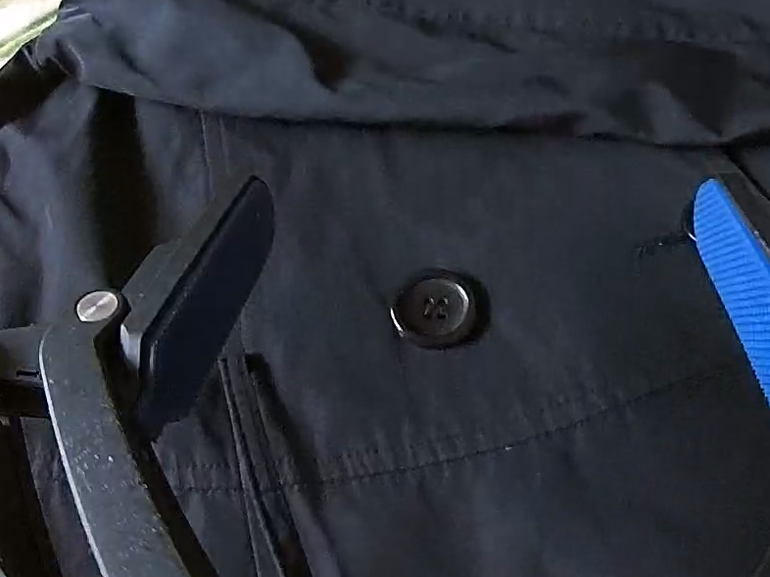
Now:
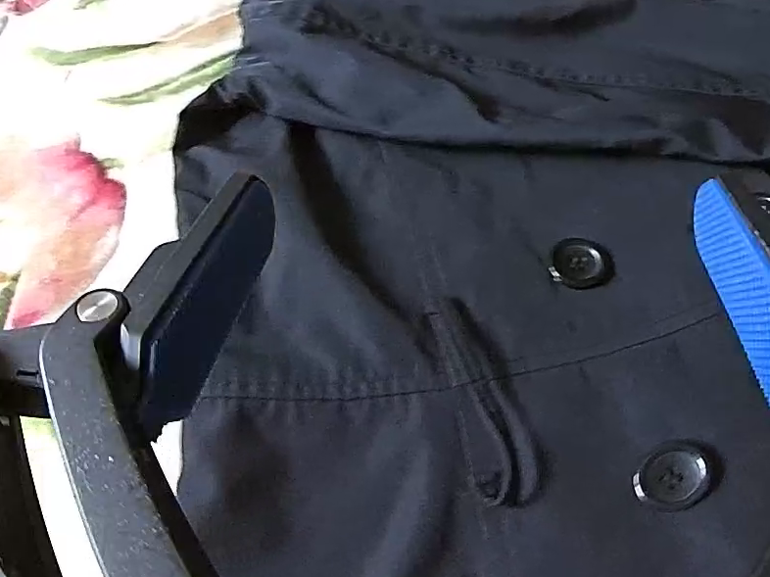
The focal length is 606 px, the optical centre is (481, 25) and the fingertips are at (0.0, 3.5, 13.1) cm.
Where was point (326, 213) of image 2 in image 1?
[116, 220]
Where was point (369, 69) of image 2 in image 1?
[193, 18]
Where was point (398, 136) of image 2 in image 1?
[218, 109]
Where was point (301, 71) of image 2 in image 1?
[119, 24]
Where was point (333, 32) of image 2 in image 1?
out of view
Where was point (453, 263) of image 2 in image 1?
[262, 300]
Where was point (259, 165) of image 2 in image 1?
[55, 153]
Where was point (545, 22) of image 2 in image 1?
out of view
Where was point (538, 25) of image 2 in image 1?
out of view
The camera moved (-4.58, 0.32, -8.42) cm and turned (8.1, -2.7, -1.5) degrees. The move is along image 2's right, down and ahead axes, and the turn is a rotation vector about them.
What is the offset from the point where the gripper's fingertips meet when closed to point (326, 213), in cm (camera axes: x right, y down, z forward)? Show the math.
Match in image 1: (116, 220)
Lens distortion: too large to triangulate
Estimated depth ≈ 24.1 cm
Right of the camera ≈ -6.5 cm
Down from the camera ≈ 7.9 cm
From the fingertips = (right, down, depth) − fingertips = (-6.5, 7.9, 24.1) − (0.0, 3.5, 13.1) = (-6.5, 4.4, 11.0) cm
Would closing now pinch that exact spot? no
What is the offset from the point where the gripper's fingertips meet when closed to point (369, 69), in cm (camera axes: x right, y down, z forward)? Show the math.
Match in image 1: (193, 18)
Lens distortion: too large to triangulate
Estimated depth ≈ 31.3 cm
Right of the camera = (x − centre x) × depth ÷ focal length = (369 − 481) × 31.3 ÷ 606 = -5.8 cm
Down from the camera = (y − centre y) × depth ÷ focal length = (69 − 25) × 31.3 ÷ 606 = 2.3 cm
From the fingertips = (right, down, depth) − fingertips = (-5.8, 2.3, 31.3) − (0.0, 3.5, 13.1) = (-5.8, -1.2, 18.2) cm
Would closing now pinch that exact spot? no
